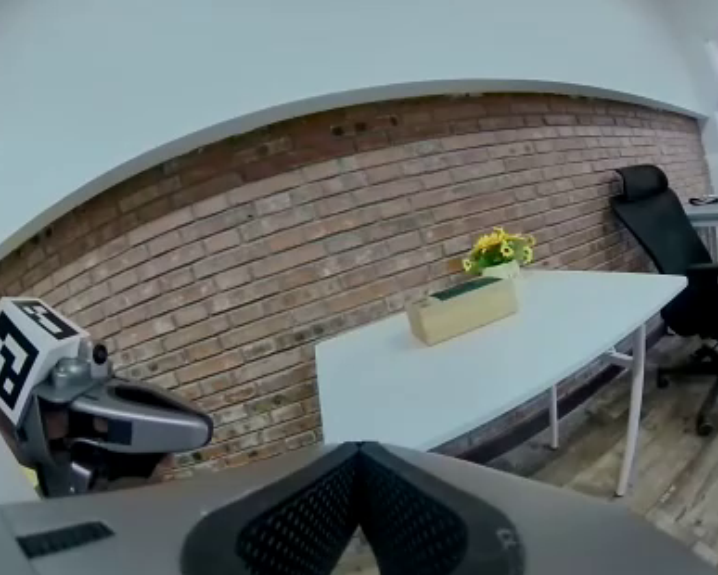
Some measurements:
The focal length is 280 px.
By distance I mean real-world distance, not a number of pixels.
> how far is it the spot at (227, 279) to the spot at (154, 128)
Around 48.6 centimetres.
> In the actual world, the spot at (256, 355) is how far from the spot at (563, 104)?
Around 163.6 centimetres.
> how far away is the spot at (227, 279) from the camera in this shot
Around 81.6 centimetres.
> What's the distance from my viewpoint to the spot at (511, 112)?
Around 95.6 centimetres.
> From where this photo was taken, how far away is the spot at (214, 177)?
Around 79.5 centimetres.
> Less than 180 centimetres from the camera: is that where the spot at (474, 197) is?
Yes.
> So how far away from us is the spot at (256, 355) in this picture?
Around 83.9 centimetres.
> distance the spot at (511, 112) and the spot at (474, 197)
Around 43.1 centimetres.
